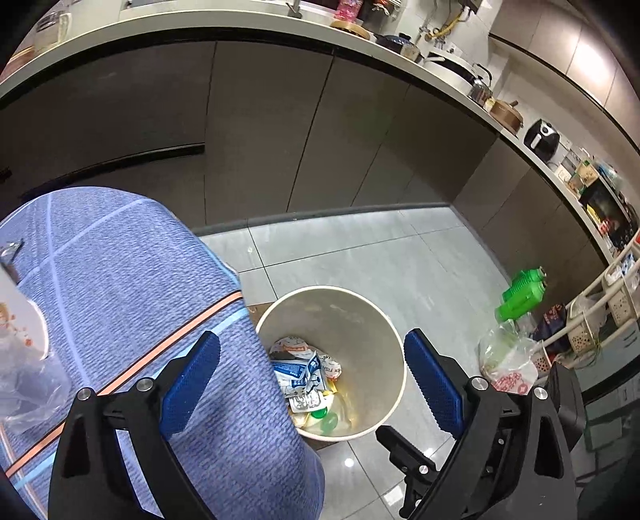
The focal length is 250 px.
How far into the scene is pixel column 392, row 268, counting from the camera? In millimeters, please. 1082 mm.
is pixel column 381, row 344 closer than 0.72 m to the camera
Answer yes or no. Yes.
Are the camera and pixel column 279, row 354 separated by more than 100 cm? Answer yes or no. No.
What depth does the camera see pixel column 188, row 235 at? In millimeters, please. 198 mm.
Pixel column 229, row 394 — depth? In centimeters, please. 13.2 cm.
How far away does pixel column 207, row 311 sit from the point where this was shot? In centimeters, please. 16.0 cm.
